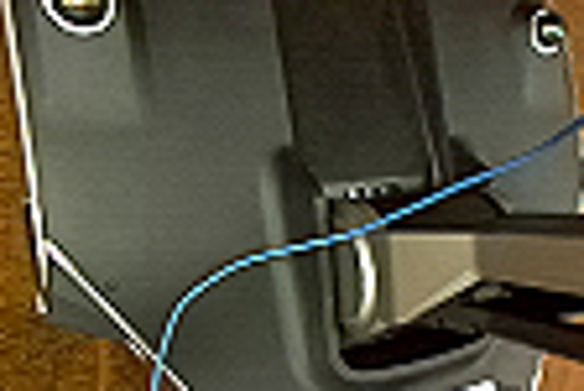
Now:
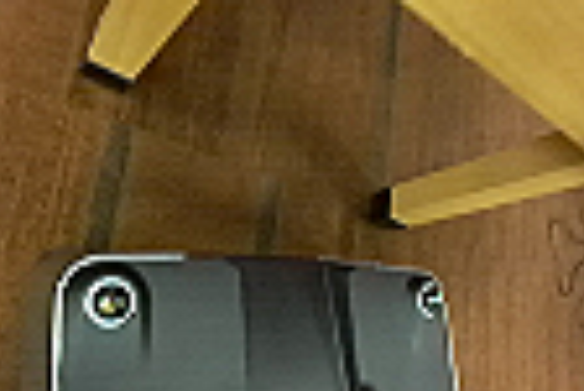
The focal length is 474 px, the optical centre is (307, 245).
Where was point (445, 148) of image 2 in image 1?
out of view
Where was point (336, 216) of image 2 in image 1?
out of view
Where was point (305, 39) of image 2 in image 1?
out of view
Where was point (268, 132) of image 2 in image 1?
out of view
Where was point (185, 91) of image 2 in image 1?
out of view
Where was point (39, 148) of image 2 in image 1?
out of view
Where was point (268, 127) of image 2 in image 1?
out of view
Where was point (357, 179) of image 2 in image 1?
out of view
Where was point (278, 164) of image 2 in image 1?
out of view
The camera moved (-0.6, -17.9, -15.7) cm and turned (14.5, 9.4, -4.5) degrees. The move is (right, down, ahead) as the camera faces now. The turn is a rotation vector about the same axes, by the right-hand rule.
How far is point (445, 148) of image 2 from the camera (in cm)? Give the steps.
Match in image 1: out of view, so can't triangulate
Depth by eye ≈ 136.8 cm
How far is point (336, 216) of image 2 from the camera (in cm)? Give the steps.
Match in image 1: out of view, so can't triangulate
Depth by eye ≈ 110.1 cm
